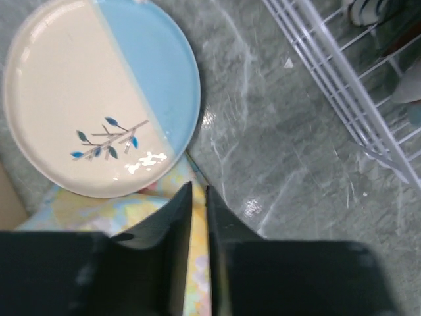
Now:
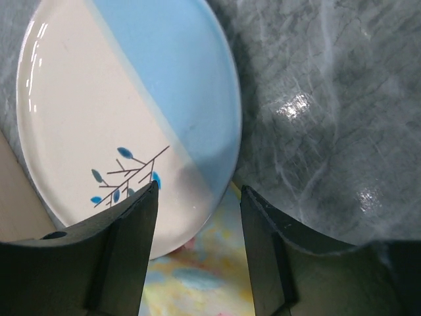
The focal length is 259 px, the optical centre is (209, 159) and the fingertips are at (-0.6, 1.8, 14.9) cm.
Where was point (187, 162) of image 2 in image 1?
[160, 133]
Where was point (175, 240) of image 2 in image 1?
[143, 183]
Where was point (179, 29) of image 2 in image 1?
[167, 50]
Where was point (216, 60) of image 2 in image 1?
[188, 75]
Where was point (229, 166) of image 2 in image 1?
[187, 139]
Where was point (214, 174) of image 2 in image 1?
[177, 141]
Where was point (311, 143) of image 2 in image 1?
[232, 130]
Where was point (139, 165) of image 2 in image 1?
[122, 131]
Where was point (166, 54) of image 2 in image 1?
[155, 63]
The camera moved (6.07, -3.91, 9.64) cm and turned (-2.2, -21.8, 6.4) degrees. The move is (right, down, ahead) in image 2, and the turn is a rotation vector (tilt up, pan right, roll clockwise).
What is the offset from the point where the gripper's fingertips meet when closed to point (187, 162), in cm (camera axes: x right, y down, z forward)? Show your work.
Match in image 1: (160, 133)
Lens distortion: small
Corrected for the turn = (160, 133) rotated by (2.2, 21.8, -6.4) degrees = (256, 123)
Shift in x = 256 − 187 = 69 px
Pixels from centre = 256 − 209 = 47 px
Depth = (focal length × move right − pixels from centre × move ahead) ÷ shift = (259 × 6.07 − 47 × 9.64) ÷ 69 = (1572.13 − 453.08) ÷ 69 = 1119.05 ÷ 69 = 16.2 cm
Right of the camera = (x − centre x) × depth ÷ focal length = (187 − 209) × 16.2 ÷ 259 = -1.4 cm
Down from the camera = (y − centre y) × depth ÷ focal length = (162 − 159) × 16.2 ÷ 259 = 0.2 cm
Offset = (right, down, depth) − fingertips = (-1.4, 0.2, 16.2) − (-0.6, 1.8, 14.9) = (-0.8, -1.6, 1.3) cm
Between the fingers? no
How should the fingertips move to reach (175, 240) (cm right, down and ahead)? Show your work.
Match in image 1: (143, 183)
Lens distortion: small
Corrected for the turn = (143, 183) rotated by (2.2, 21.8, -6.4) degrees = (245, 174)
Shift in x = 245 − 175 = 70 px
Pixels from centre = 245 − 209 = 36 px
Depth = (focal length × move right − pixels from centre × move ahead) ÷ shift = (259 × 6.07 − 36 × 9.64) ÷ 70 = (1572.13 − 347.04) ÷ 70 = 1225.09 ÷ 70 = 17.5 cm
Right of the camera = (x − centre x) × depth ÷ focal length = (175 − 209) × 17.5 ÷ 259 = -2.3 cm
Down from the camera = (y − centre y) × depth ÷ focal length = (240 − 159) × 17.5 ÷ 259 = 5.5 cm
Offset = (right, down, depth) − fingertips = (-2.3, 5.5, 17.5) − (-0.6, 1.8, 14.9) = (-1.7, 3.7, 2.6) cm
Between the fingers? no
